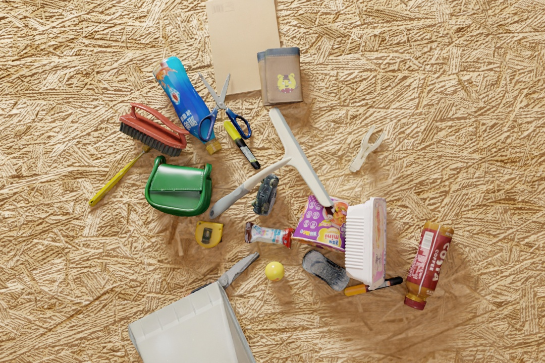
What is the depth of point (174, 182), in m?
0.933
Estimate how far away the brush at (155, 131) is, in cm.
96.4
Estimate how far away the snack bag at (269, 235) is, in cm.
96.6
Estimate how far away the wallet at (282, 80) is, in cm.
96.5
